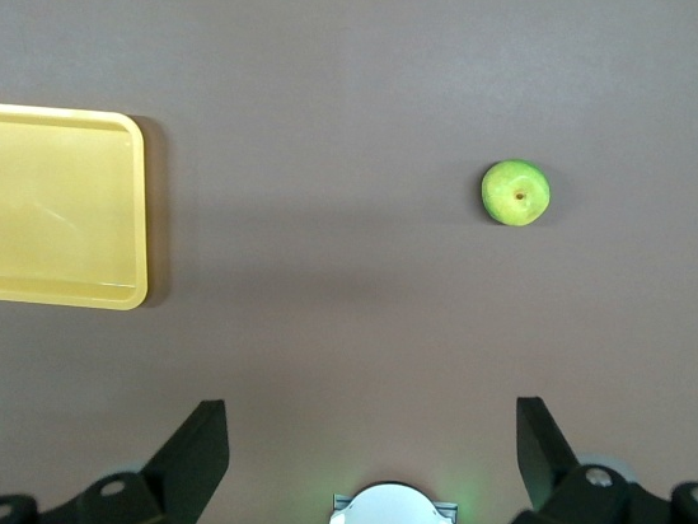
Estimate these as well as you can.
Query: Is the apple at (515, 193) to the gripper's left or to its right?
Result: right
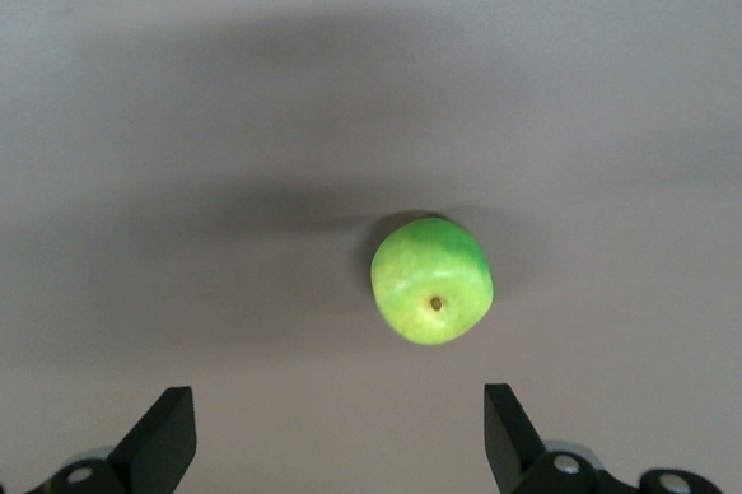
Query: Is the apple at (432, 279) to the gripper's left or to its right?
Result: right
